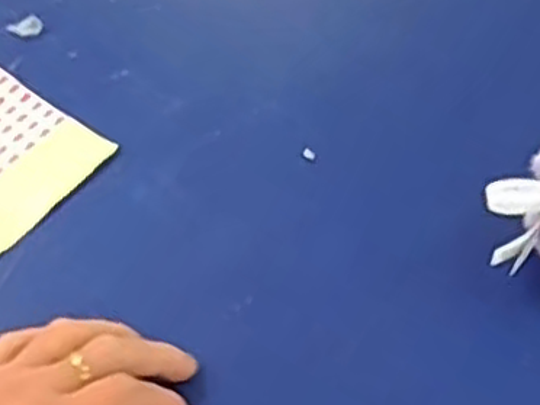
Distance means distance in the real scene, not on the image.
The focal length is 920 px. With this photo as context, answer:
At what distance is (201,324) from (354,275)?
0.084m

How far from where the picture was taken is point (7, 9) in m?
0.576

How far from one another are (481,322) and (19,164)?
26.5cm

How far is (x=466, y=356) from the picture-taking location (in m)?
0.454

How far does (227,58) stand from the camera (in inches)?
22.33

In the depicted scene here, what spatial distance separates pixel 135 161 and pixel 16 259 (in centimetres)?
8.6

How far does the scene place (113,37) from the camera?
574 millimetres

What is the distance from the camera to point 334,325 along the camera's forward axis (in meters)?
0.460

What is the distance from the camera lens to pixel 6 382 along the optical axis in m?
0.390

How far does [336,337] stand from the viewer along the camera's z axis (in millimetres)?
456

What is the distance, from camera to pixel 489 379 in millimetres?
447

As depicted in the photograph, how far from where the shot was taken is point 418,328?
0.461 meters

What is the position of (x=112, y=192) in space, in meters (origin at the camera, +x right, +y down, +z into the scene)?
(-0.086, -0.005, 0.503)

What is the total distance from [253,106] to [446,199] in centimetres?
12.6

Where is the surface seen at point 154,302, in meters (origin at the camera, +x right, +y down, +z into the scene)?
(-0.059, 0.051, 0.465)

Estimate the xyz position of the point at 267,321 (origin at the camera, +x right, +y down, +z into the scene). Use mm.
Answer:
(-1, 60, 460)

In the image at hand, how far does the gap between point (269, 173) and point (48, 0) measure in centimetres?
19.3
